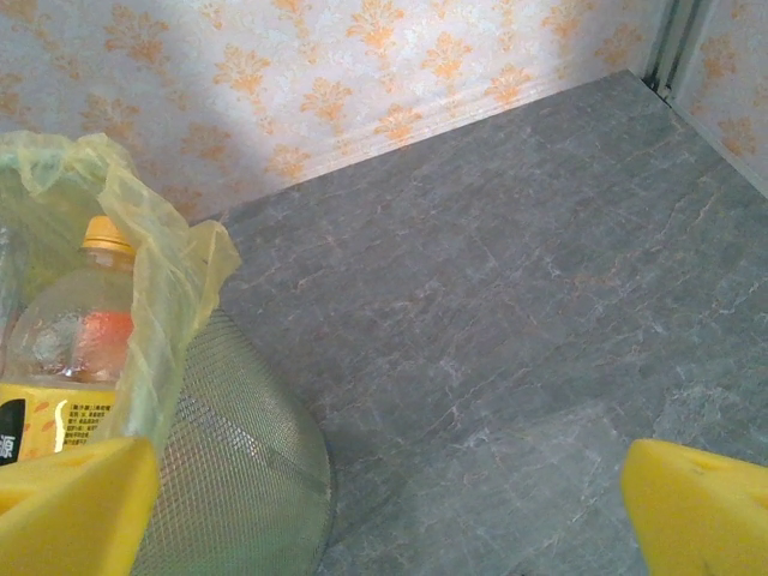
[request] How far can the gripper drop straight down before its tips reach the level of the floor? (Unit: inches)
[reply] Approximately 12.2 inches
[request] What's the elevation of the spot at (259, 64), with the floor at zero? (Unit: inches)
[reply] Approximately 6.2 inches
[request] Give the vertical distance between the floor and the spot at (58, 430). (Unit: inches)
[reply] Approximately 9.7 inches
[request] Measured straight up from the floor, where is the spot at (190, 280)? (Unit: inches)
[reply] Approximately 10.9 inches
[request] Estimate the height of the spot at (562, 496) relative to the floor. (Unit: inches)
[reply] Approximately 0.0 inches
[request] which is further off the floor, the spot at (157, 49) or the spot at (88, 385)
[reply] The spot at (88, 385)
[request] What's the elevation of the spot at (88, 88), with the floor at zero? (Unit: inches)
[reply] Approximately 7.6 inches
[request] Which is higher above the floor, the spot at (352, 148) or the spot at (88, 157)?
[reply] The spot at (88, 157)
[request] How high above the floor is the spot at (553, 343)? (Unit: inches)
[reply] Approximately 0.0 inches
